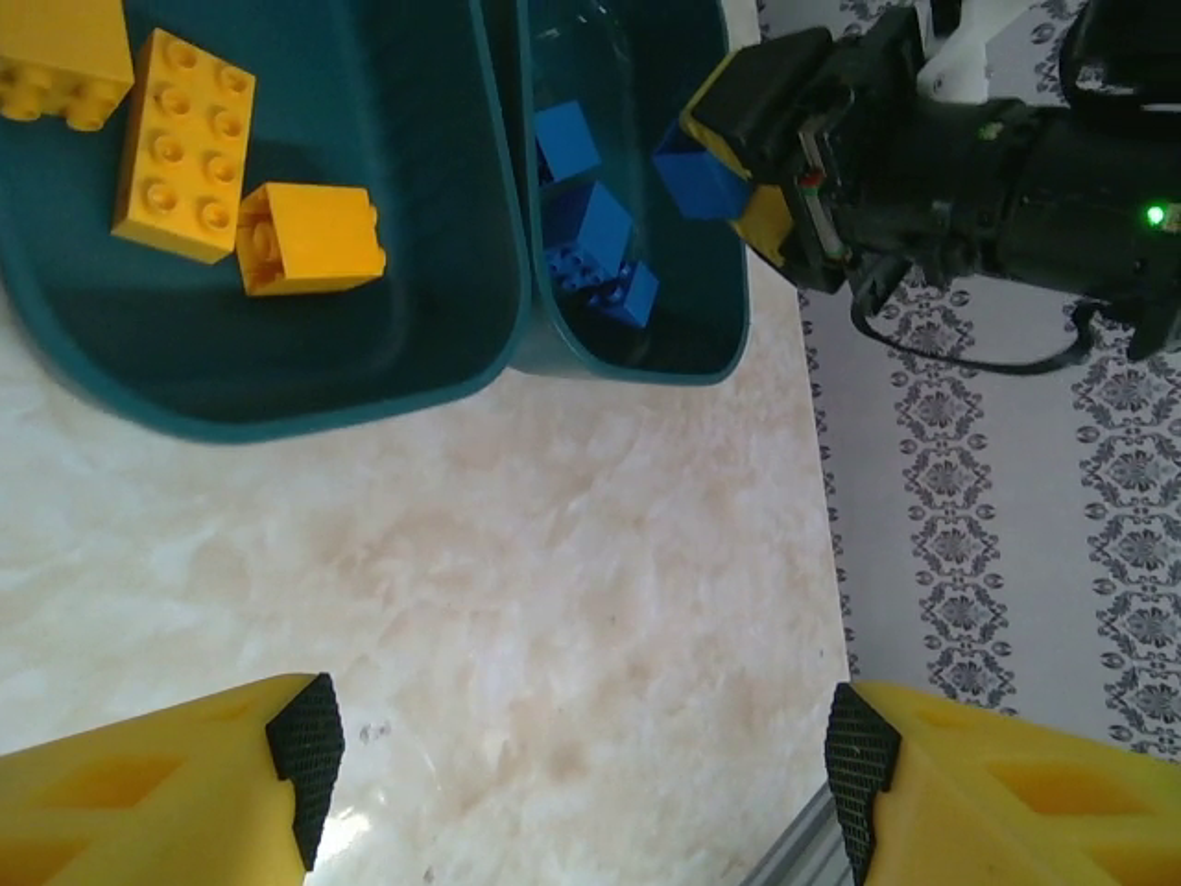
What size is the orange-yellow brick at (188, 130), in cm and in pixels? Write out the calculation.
Actual size ≈ 6.5 cm
Endpoints: (170, 250), (200, 51)
Size in the image = √((200 − 170)² + (250 − 51)²) = 201 px
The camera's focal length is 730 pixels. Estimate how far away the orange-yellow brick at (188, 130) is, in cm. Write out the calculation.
Distance from the camera = focal length × actual size / size in the image = 730 × 6.5 / 201 = 23.6 cm
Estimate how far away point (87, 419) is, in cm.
22.4
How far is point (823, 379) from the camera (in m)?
0.676
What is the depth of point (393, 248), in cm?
30.4
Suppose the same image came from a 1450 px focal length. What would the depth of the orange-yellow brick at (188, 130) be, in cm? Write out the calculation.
Distance from the camera = focal length × actual size / size in the image = 1450 × 6.5 / 201 = 46.9 cm
